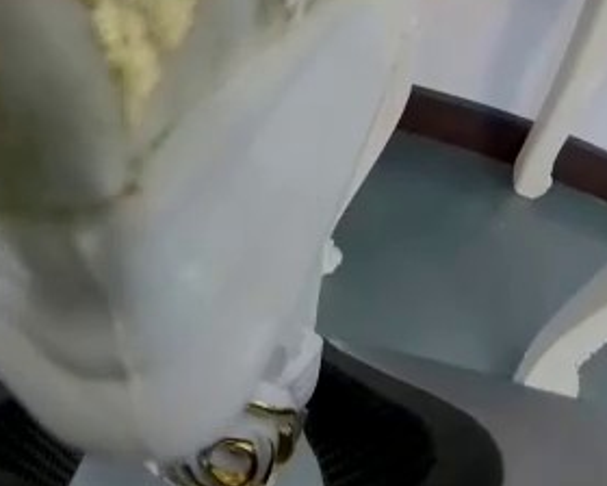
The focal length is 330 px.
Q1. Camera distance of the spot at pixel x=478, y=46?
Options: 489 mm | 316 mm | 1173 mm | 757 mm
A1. 489 mm

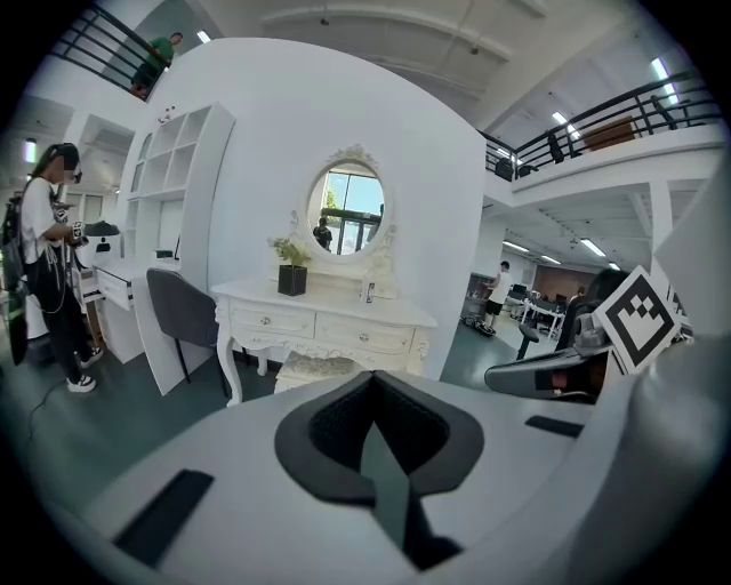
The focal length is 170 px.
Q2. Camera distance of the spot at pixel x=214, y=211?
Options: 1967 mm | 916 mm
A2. 916 mm

